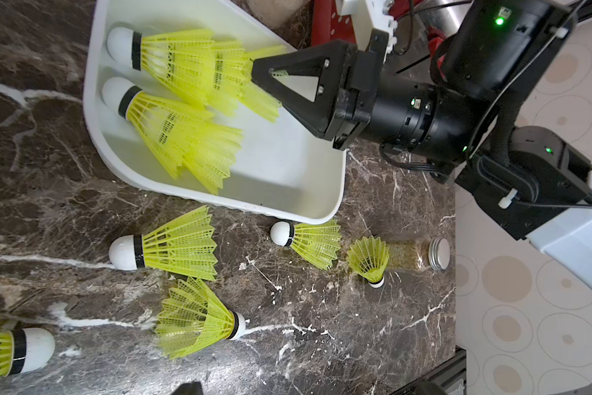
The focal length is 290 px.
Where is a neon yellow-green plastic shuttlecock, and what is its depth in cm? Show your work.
Location: (367, 257)
Opposite edges: (359, 274), (385, 242)
Apparent span = sqrt((385 - 359)**2 + (274 - 242)**2) = 41 px
Real span ~ 5.9 cm
Distance from the camera = focal length * real span / apparent span = 290 * 5.9 / 41 = 41.7 cm
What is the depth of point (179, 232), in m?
0.236
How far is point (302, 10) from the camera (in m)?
0.387
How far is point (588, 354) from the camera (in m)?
0.595
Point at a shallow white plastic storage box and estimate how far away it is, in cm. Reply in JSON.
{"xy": [284, 182], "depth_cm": 35.9}
